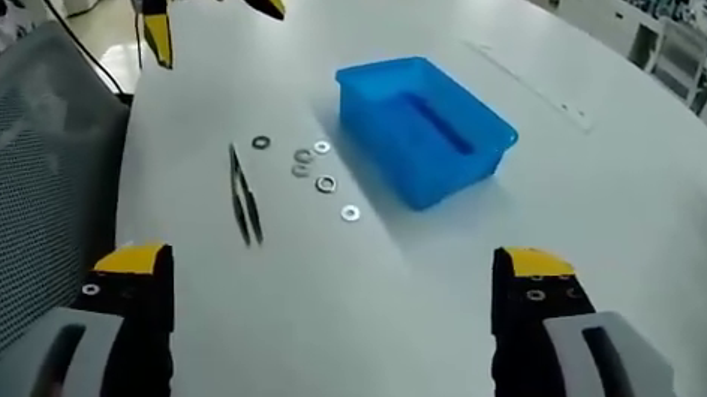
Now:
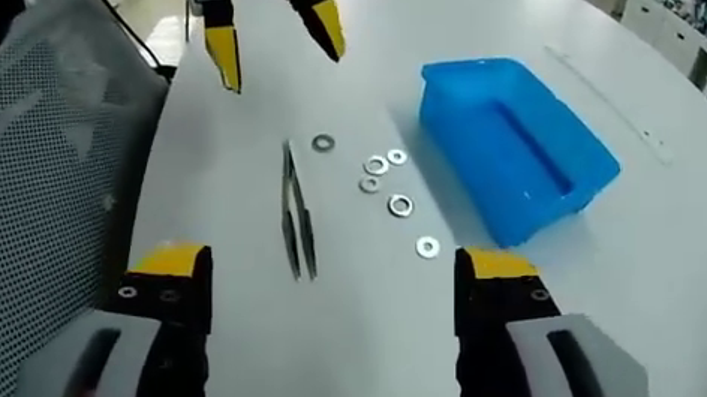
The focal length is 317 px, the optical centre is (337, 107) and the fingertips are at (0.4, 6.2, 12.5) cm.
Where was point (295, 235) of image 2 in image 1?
[244, 213]
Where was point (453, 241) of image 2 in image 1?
[369, 207]
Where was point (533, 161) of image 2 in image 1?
[441, 138]
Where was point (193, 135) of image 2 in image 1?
[151, 145]
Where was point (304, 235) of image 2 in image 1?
[251, 212]
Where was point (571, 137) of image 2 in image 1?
[472, 114]
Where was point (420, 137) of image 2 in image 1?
[340, 129]
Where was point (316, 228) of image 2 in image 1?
[260, 206]
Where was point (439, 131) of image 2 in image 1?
[354, 122]
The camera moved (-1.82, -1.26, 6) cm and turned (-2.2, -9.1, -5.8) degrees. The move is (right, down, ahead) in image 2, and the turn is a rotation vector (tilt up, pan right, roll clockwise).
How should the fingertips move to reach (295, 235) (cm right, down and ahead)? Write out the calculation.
Match in image 1: (244, 213)
Lens distortion: small
Without the rotation = (244, 213) rotated by (2.2, 9.1, 5.8) degrees = (288, 189)
Parallax in y = 189 - 235 = -46 px
Pixels from centre = 189 - 107 = 82 px
Depth = (focal length * move down - pixels from centre * move ahead) / parallax = (317 * (-1.26) - 82 * 6) / (-46) = (-399.42 - 492) / (-46) = -891.42 / (-46) = 19.4 cm
Right of the camera ~ -2.7 cm
Down from the camera ~ 8.4 cm
From the fingertips = (right, down, depth) - fingertips = (-2.7, 8.4, 19.4) - (0.4, 6.2, 12.5) = (-3.1, 2.2, 6.9) cm
Would the fingertips close on that exact spot? no
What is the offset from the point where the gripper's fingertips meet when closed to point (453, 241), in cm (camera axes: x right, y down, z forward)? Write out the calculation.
Match in image 1: (369, 207)
Lens distortion: too large to triangulate
Estimated depth ~ 19.4 cm
Right of the camera ~ 8.0 cm
Down from the camera ~ 9.2 cm
From the fingertips = (right, down, depth) - fingertips = (8.0, 9.2, 19.4) - (0.4, 6.2, 12.5) = (7.6, 3.0, 6.9) cm
Would the fingertips close on that exact spot? no
